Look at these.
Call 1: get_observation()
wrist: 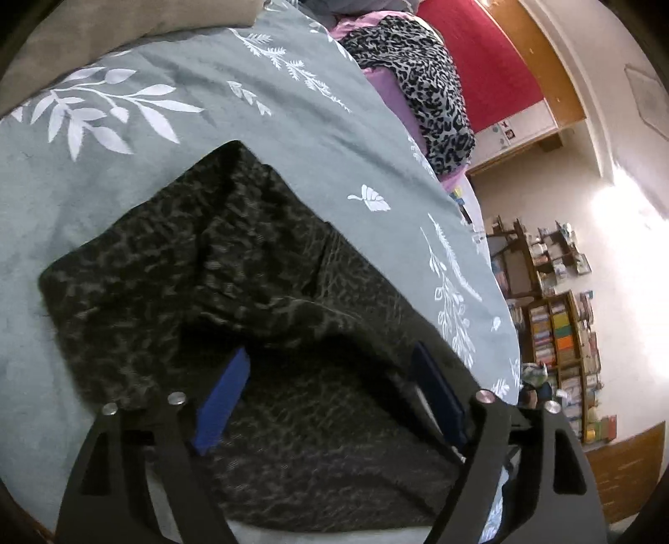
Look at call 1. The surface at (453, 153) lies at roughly 32.2 in from the camera.
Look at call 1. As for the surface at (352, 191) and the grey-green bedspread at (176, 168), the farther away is the surface at (352, 191).
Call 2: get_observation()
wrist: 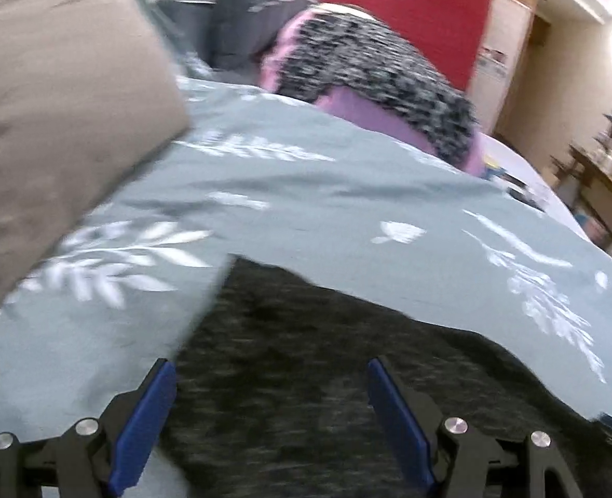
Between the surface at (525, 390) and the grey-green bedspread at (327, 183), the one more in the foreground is the surface at (525, 390).
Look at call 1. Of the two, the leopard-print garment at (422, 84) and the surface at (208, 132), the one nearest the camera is the surface at (208, 132).
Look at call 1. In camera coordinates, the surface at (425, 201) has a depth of 20.0 in.
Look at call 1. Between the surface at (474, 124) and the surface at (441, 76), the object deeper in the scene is the surface at (474, 124).
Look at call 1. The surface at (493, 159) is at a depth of 122.1 in.
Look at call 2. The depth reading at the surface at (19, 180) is 7.7 in.
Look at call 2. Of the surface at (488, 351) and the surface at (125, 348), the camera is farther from the surface at (488, 351).
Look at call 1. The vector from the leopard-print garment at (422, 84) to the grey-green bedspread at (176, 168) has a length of 35.9 in.
